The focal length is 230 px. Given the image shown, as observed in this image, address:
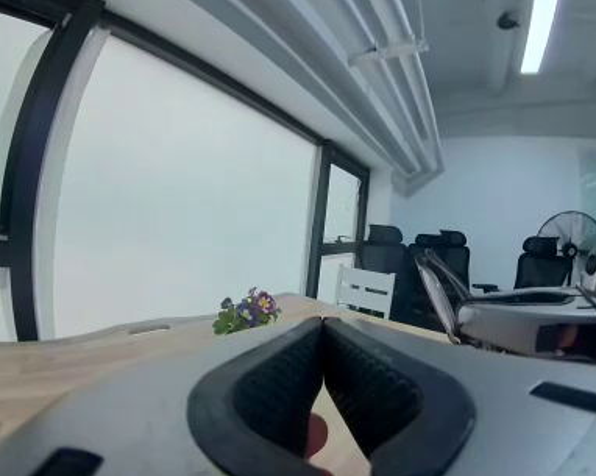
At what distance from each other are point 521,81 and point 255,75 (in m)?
3.749

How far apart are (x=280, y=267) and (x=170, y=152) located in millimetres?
1016

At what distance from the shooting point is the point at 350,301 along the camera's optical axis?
146.6 cm

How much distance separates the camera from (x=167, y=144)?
923 millimetres

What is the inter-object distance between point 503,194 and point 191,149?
134.95 inches

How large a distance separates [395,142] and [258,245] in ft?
5.629

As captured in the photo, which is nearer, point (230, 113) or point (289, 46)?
point (289, 46)

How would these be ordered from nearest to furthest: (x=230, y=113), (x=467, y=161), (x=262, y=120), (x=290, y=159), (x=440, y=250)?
1. (x=230, y=113)
2. (x=262, y=120)
3. (x=290, y=159)
4. (x=440, y=250)
5. (x=467, y=161)

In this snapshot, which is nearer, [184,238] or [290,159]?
[184,238]

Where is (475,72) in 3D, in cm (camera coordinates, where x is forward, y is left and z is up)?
(217.3, -237.2, 216.8)

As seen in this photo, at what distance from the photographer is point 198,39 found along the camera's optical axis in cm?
73.5

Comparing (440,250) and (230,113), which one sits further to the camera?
(440,250)

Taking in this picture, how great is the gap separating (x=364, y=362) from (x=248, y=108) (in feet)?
4.674

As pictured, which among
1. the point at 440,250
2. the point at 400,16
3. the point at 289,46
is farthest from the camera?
the point at 440,250

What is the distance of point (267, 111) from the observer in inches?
50.07

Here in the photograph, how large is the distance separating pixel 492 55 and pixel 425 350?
3555mm

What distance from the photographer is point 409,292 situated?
6.381 ft

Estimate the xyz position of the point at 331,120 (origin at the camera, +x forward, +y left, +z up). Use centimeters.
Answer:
(140.5, -21.5, 76.5)

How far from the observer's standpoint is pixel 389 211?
92.05 inches

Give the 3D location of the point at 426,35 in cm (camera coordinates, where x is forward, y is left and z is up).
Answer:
(181.7, -142.5, 224.2)

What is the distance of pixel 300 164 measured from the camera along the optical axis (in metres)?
1.671

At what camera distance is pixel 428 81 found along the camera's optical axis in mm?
2660

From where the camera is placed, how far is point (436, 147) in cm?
207.6
